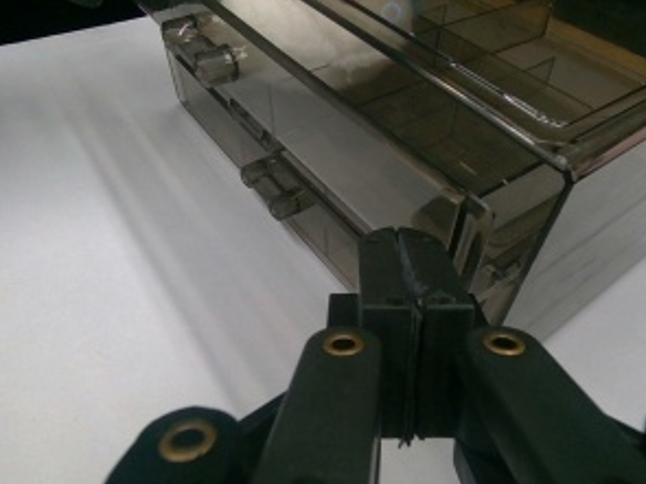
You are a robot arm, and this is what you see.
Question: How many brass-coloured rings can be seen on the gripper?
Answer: Three brass-coloured rings can be seen.

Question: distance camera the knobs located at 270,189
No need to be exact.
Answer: The knobs located at 270,189 sits about 21 cm away.

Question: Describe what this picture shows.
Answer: A dark gripper with its jaws closed reaches in from the bottom of the view. In front of it, a tinted see-through plastic box with drawers and divided compartments stands on a white surface. The far corner of the scene is dark.

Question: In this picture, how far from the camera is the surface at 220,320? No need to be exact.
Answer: Approximately 19 cm.

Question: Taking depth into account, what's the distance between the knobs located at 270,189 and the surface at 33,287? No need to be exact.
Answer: roughly 10 cm

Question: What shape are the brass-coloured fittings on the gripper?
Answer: They are round rings with a hole in the middle.

